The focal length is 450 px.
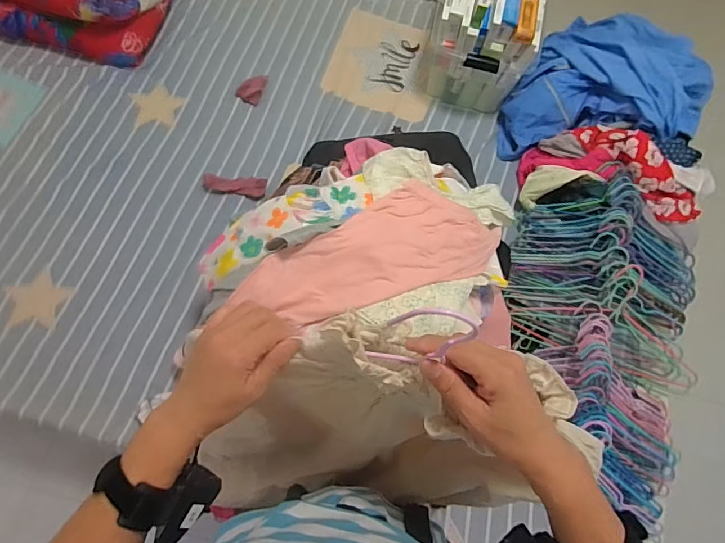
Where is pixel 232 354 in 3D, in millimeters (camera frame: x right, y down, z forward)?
(-112, 71, 388)

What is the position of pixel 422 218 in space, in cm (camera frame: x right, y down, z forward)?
(10.1, -9.0, 77.0)

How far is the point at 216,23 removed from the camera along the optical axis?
1410mm

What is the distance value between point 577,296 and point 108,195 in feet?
4.025

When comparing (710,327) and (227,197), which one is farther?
(710,327)

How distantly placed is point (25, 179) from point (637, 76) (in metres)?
1.615

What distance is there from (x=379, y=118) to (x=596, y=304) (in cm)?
76.9

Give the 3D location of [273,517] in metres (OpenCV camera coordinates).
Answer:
(-0.088, 0.245, 0.449)

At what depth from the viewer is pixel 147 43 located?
132.7cm

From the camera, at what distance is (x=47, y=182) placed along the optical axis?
118.4 centimetres

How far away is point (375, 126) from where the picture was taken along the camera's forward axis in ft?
4.278

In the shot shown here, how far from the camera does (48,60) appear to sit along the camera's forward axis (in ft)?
4.293

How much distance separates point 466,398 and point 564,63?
3.872 feet

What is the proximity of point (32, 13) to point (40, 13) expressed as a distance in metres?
0.022

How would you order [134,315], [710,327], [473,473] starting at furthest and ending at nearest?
1. [710,327]
2. [134,315]
3. [473,473]

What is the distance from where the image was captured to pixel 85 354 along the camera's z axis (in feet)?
3.387

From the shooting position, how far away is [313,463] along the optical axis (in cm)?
67.4

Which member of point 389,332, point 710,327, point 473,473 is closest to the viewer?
point 389,332

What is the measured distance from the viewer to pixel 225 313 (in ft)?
1.447

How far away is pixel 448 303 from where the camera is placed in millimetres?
728

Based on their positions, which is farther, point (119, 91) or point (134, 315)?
point (119, 91)

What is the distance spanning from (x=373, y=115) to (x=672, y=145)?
2.629 ft

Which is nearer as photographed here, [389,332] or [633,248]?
[389,332]
